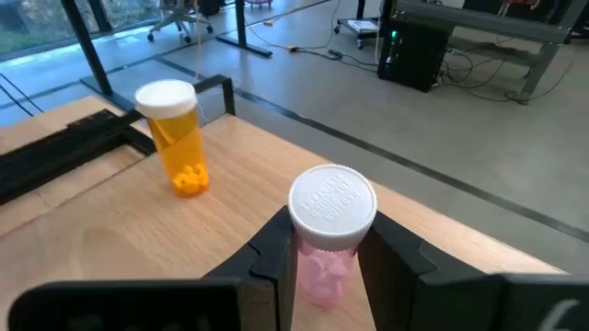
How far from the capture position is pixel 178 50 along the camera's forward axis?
2839mm

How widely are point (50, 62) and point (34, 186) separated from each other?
3.03m

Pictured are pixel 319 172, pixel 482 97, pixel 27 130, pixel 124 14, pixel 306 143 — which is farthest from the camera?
pixel 124 14

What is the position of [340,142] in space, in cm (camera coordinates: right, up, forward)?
(24.4, 13.8, 184.3)

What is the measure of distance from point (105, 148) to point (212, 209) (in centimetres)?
34.6

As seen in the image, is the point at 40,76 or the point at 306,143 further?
the point at 40,76

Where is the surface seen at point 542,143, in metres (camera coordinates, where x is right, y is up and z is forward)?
(1.571, 0.139, 1.915)

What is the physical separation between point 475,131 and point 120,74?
275.1 cm

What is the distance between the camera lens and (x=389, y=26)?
229.8cm

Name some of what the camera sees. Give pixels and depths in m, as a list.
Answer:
- orange bottle [176, 138]: 0.147 m
- pink bottle [330, 221]: 0.084 m

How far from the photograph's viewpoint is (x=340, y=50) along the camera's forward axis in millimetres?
2968

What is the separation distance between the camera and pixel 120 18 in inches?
118.20

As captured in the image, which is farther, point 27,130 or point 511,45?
point 511,45

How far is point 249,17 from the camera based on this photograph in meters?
3.60

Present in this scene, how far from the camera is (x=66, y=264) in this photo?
0.14m

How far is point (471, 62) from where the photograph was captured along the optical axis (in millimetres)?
2653

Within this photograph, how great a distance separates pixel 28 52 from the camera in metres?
2.65

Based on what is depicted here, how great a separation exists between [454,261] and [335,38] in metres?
3.45
